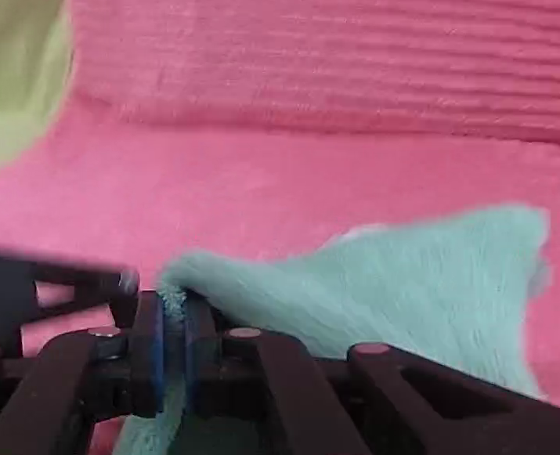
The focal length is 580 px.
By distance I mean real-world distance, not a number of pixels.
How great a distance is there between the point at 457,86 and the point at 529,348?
0.35 m

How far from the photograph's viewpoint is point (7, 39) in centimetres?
67.9

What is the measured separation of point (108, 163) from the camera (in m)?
0.55

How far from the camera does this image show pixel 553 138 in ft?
1.87

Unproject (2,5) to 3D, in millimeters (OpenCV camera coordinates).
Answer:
(-353, -287, 657)

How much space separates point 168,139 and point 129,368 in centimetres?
53.1

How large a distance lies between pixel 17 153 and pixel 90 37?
0.518 feet

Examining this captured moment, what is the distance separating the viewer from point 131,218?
1.425 feet

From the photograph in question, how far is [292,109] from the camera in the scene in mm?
595

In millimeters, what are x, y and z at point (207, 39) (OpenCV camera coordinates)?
(-73, -196, 588)

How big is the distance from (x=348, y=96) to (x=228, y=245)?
0.860ft

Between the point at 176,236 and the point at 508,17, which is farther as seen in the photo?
the point at 508,17

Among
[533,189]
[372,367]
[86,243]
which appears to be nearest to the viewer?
[372,367]

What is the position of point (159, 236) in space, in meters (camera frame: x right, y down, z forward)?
(-0.084, 0.006, 0.406)

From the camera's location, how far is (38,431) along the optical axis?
6.4 cm

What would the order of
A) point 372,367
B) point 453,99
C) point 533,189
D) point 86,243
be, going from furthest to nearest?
1. point 453,99
2. point 533,189
3. point 86,243
4. point 372,367

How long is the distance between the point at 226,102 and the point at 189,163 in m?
0.09

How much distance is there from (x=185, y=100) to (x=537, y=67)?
37.6 centimetres

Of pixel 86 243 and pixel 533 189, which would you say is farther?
pixel 533 189

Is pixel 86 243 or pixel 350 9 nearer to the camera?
pixel 86 243

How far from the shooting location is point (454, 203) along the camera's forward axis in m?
0.46

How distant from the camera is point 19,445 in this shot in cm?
6.0

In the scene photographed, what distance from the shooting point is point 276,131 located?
613 millimetres
